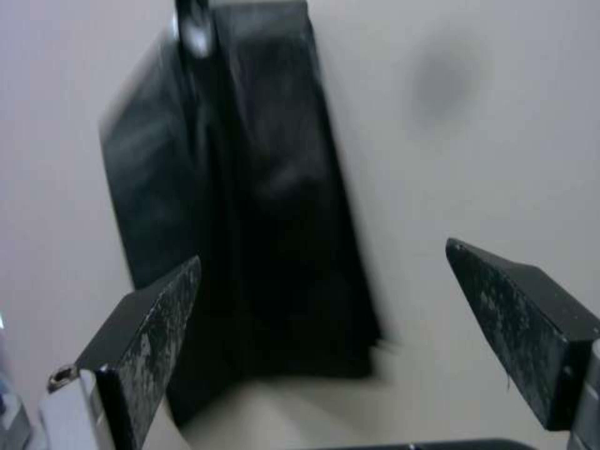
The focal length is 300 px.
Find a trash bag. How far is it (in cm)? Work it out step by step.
Pixel: (224, 174)
Opposite edges: (120, 234), (343, 183)
Size in the image = √((343 − 120)² + (234 − 183)²) = 229 px
Real size ≈ 24.9 cm
Distance from the camera = focal length × real size ÷ size in the image = 300 × 24.9 ÷ 229 = 32.6 cm
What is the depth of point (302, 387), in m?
0.407
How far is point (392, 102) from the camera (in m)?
0.349
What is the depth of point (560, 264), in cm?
30.9
